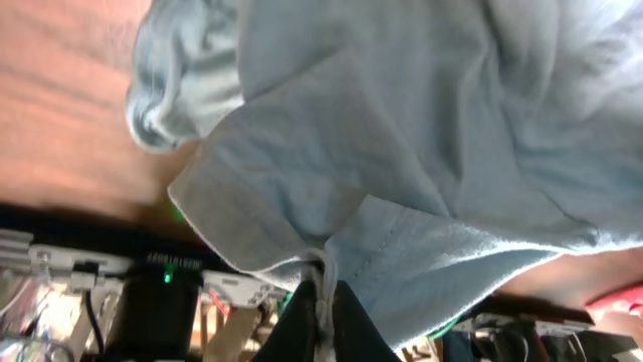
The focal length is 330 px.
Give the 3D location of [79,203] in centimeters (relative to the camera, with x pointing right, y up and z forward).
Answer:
(-19.1, -1.7, 25.2)

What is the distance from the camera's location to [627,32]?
174 mm

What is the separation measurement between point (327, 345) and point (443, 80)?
0.153m

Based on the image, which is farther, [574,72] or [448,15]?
[574,72]

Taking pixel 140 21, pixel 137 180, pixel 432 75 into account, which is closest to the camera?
pixel 140 21

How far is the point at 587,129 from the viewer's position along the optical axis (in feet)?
0.668

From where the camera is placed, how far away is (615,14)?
0.167 metres

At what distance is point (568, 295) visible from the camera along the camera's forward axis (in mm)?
500

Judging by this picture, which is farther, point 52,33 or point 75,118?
point 75,118

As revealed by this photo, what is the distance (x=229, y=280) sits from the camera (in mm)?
297

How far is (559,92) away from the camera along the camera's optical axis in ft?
0.638

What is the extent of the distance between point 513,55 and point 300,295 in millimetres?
178

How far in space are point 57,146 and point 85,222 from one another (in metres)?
0.089

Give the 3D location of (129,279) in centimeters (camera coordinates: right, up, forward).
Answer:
(-16.9, -8.4, 27.9)

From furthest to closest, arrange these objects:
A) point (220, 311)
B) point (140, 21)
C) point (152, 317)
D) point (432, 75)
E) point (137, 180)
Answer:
1. point (220, 311)
2. point (152, 317)
3. point (137, 180)
4. point (432, 75)
5. point (140, 21)

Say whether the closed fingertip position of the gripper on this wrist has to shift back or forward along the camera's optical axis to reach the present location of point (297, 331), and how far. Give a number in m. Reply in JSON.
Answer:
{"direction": "back", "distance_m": 0.031}

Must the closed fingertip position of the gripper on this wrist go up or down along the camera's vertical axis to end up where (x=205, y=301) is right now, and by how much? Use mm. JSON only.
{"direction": "down", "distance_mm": 76}

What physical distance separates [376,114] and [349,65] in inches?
1.08

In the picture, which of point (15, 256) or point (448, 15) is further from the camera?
point (15, 256)

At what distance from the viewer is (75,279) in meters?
0.264

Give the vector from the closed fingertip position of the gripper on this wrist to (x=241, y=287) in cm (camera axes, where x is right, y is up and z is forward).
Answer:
(-7.6, -6.4, 20.8)

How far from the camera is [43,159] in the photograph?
0.216 metres

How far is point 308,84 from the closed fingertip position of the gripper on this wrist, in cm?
10.0

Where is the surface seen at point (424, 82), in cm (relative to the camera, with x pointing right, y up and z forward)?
(5.5, 5.5, 17.9)

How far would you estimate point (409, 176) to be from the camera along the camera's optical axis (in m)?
0.172

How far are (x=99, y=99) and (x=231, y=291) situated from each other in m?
0.195

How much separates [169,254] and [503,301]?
0.477m
